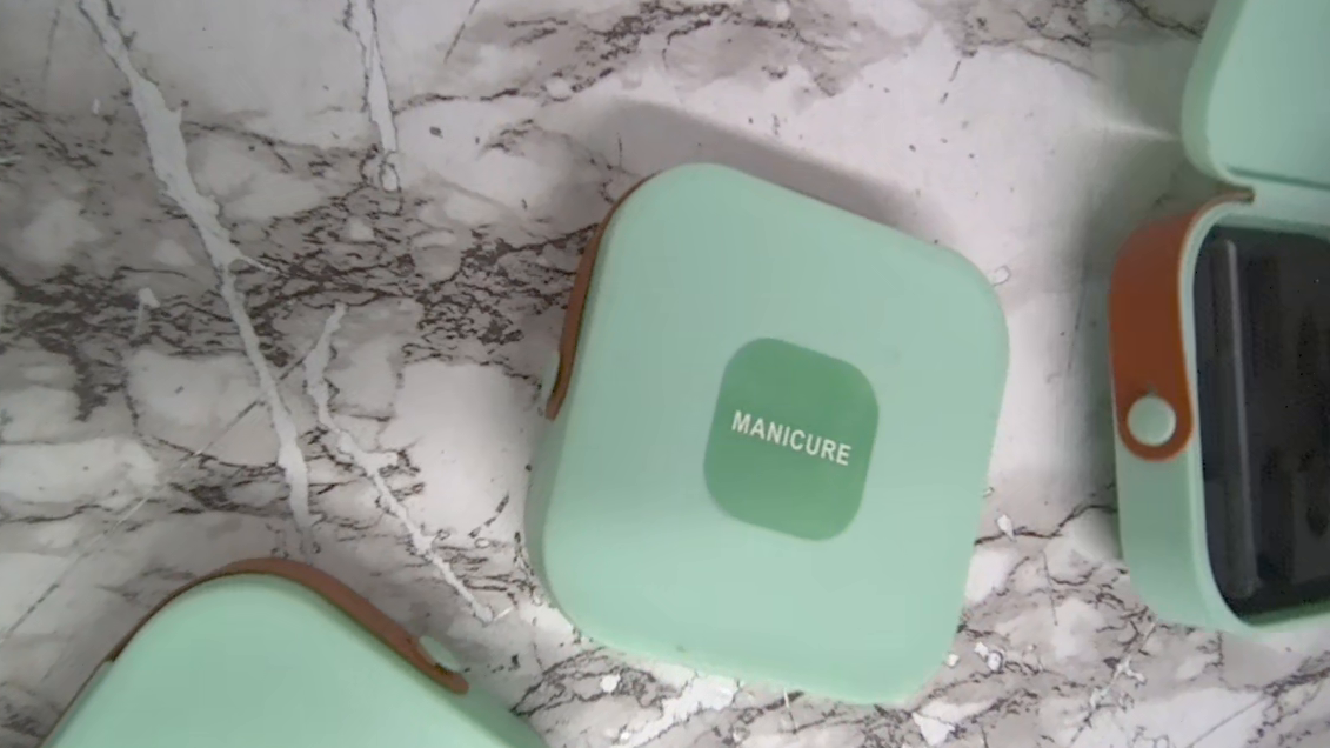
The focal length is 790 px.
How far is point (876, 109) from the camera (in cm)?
21.5
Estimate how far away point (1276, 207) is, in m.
0.21
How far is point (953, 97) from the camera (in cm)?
22.1
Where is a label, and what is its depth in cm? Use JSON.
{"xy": [796, 405], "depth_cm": 17.9}
